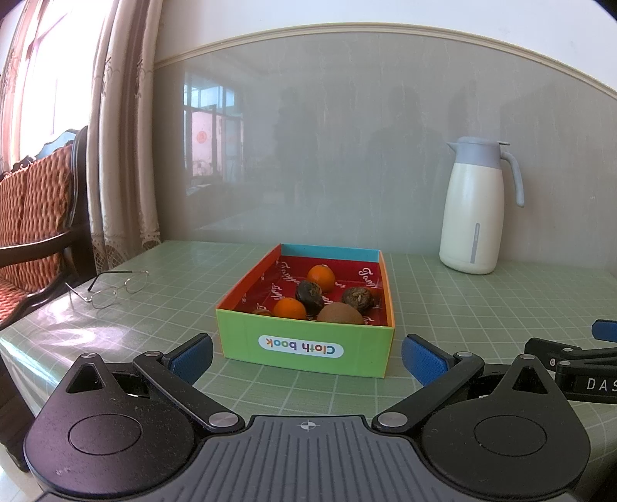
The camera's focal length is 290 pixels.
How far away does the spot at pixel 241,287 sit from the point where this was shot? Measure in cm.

32.3 centimeters or so.

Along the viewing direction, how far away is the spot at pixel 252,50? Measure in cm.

Looks like 56.6 centimeters.

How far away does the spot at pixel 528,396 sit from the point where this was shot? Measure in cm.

Looks like 5.7 centimeters.

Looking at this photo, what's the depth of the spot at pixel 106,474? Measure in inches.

About 1.3 inches.

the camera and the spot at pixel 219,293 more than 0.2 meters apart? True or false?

true

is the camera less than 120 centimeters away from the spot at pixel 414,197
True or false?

true

